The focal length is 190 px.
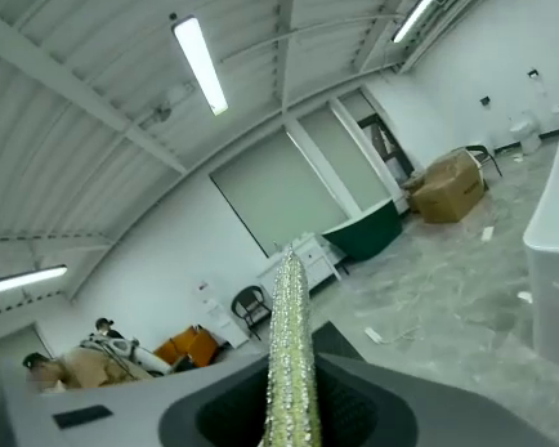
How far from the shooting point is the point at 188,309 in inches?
118.77

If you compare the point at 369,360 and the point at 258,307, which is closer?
the point at 369,360

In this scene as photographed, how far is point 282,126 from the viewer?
3.522m

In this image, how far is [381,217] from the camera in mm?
2617

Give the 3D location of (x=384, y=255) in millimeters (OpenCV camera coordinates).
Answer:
(1443, 409, 2413)

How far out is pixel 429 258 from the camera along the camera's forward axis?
1.640 metres

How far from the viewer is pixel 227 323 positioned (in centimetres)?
272.7

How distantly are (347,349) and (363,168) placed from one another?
3.702 meters

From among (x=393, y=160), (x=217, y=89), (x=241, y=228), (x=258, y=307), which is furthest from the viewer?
(x=393, y=160)

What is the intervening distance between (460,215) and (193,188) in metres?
3.957

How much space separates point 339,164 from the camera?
347.5 centimetres

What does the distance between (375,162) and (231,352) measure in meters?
4.238

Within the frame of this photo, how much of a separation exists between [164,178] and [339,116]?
10.988 feet

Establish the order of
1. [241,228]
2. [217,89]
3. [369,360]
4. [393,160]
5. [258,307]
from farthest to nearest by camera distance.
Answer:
[393,160] > [241,228] > [258,307] > [217,89] > [369,360]

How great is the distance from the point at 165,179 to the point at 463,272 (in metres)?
4.002

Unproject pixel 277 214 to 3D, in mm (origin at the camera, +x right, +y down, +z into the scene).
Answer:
(-34, -158, 3359)

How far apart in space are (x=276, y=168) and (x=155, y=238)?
2474mm

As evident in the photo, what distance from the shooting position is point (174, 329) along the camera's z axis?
9.691 ft

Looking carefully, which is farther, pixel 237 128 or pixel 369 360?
pixel 237 128

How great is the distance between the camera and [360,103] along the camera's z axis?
12.098 feet

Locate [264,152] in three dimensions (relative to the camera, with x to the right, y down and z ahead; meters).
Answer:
(-0.270, -1.281, 3.479)

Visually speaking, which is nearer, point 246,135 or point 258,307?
point 258,307

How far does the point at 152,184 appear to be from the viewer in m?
2.953
